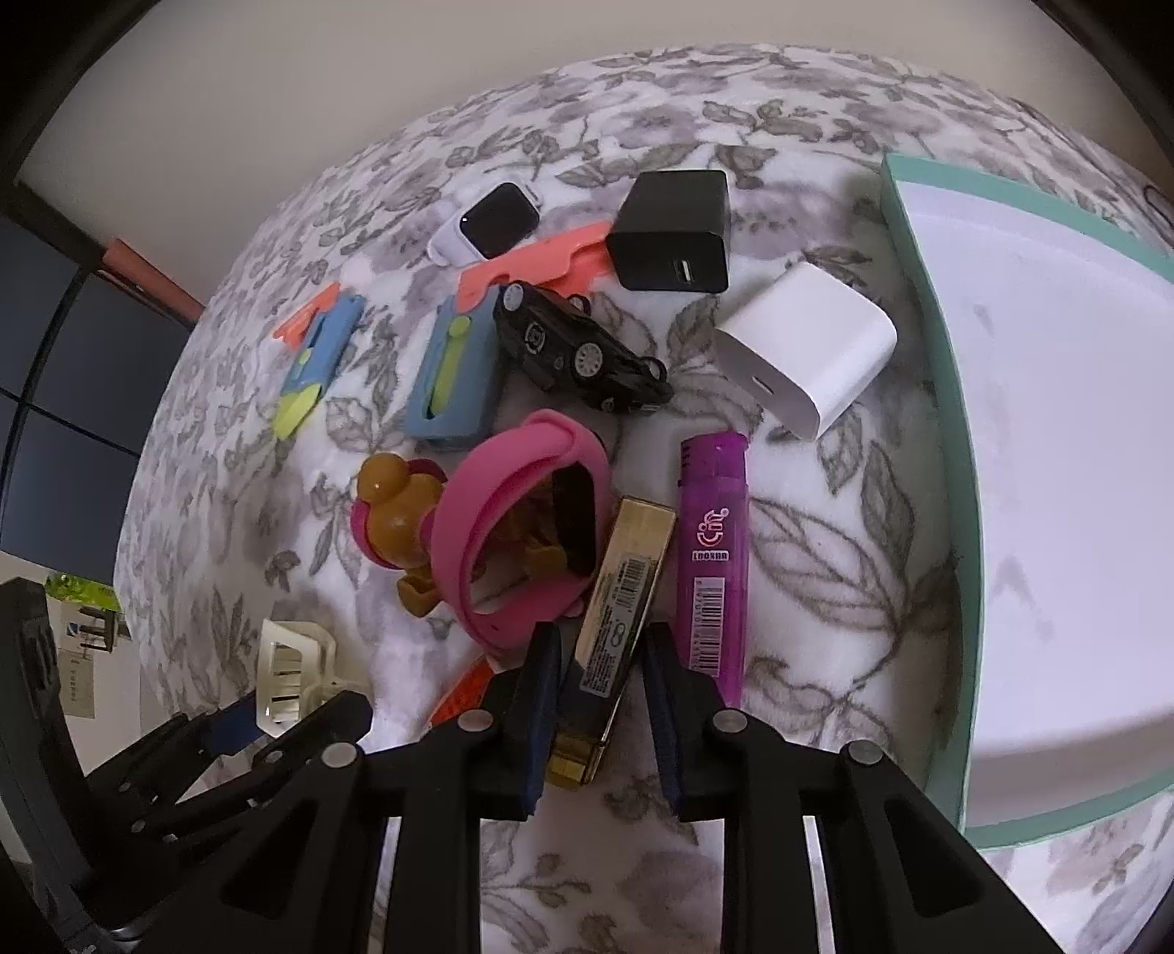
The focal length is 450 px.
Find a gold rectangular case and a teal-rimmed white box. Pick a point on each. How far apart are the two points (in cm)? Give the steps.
Gold rectangular case: at (621, 588), depth ≈ 11.4 cm
Teal-rimmed white box: at (947, 412), depth ≈ 9.6 cm
Gap in the image plane ≈ 10.4 cm
Depth gap = 11.4 - 9.6 = 1.8 cm
Straight-line distance = sqrt(gap in the image plane^2 + depth gap^2) = sqrt(10.4^2 + 1.8^2) = 10.6 cm
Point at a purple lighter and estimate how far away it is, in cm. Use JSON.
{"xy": [712, 558], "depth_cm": 11.7}
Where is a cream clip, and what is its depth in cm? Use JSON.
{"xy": [290, 668], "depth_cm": 15.0}
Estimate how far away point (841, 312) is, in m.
0.106
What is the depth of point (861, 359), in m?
0.103
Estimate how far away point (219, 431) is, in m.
0.275
